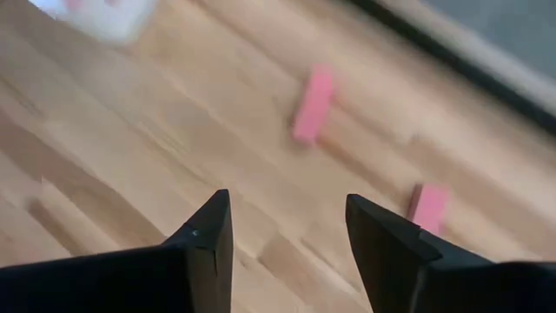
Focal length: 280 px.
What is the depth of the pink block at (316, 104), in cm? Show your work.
True span ≈ 2.7 cm
Opposite edges: (303, 100), (328, 109)
Apparent span = √((328 - 303)² + (109 - 100)²) = 27 px
Depth = focal length × true span / apparent span = 280 × 2.7 / 27 = 28.0 cm
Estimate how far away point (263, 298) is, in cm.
29.4
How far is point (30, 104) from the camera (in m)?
0.34
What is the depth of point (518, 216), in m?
0.28
